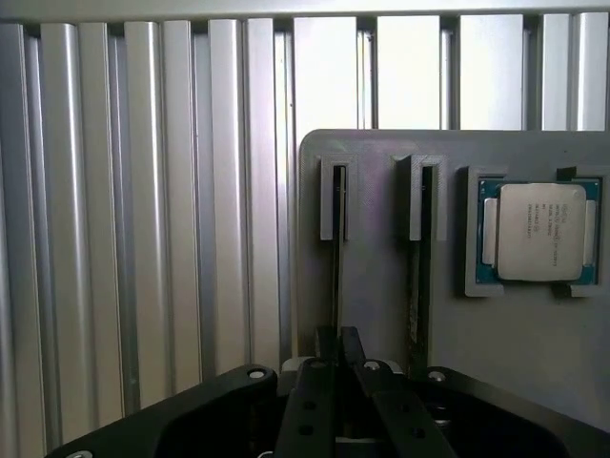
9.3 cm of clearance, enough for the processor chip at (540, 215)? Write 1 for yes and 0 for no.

1

